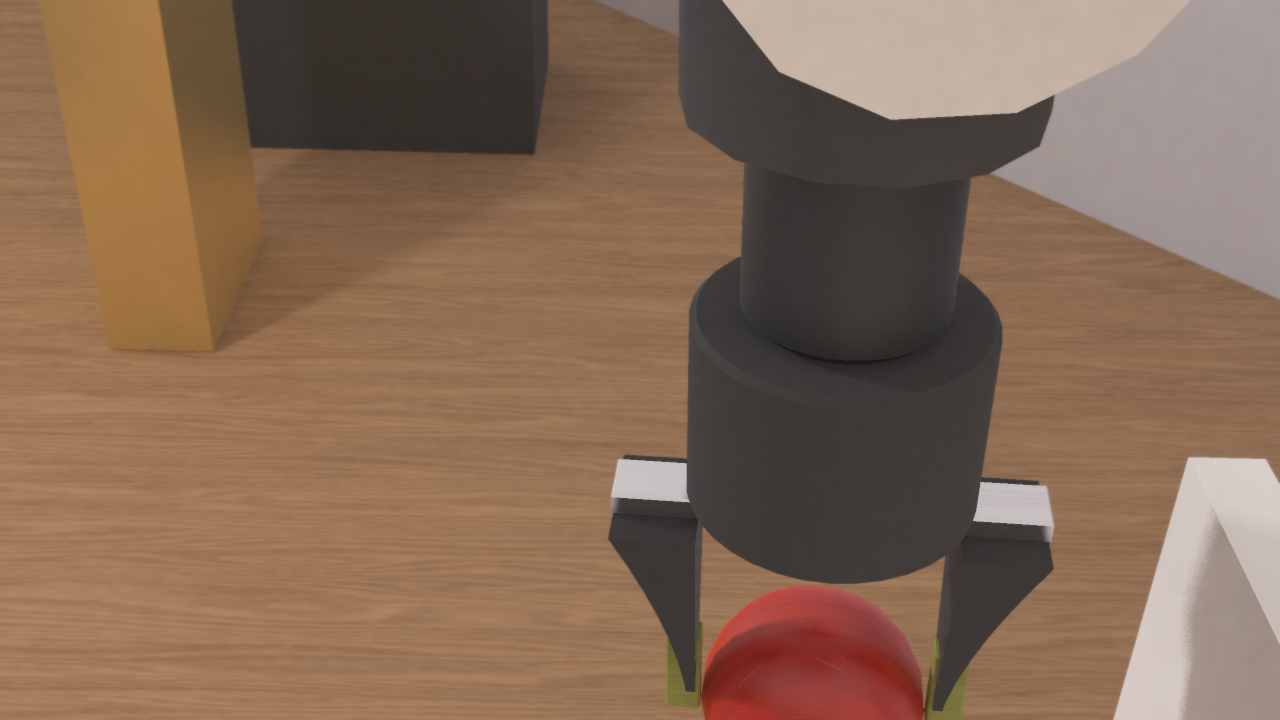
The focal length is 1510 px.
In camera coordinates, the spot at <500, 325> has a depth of 2.64 metres.
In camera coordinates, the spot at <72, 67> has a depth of 2.26 metres.
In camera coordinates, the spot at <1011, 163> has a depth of 3.13 metres.
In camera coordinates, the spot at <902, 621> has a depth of 2.04 metres.
